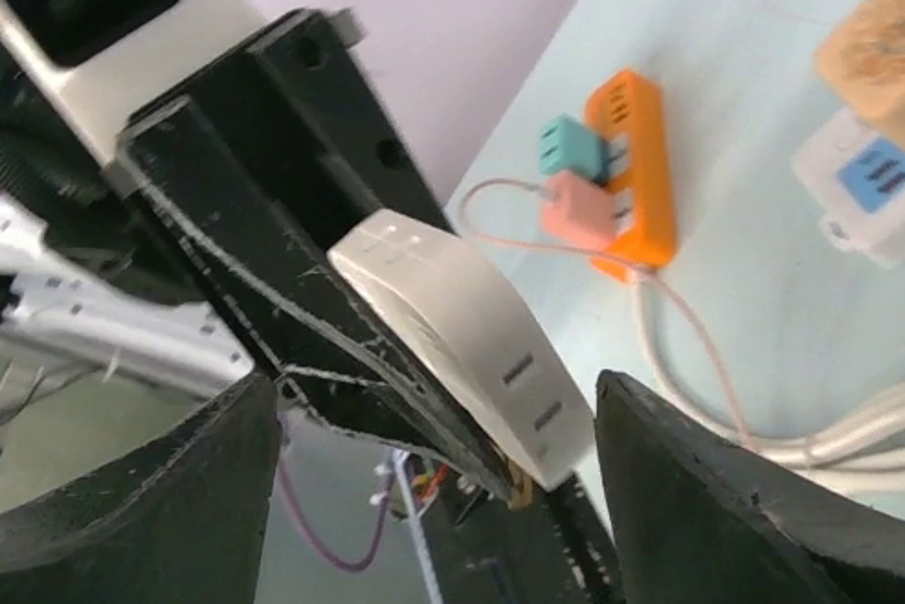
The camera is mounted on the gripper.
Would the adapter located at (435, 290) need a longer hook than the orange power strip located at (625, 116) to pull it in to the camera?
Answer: no
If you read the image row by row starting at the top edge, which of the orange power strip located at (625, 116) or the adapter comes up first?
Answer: the orange power strip
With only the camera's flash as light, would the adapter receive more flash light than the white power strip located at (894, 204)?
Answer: yes
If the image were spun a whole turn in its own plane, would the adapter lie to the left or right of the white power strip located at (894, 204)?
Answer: left
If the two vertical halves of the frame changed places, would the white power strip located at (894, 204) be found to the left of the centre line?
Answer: yes
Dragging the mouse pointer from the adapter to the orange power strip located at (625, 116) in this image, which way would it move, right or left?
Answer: right
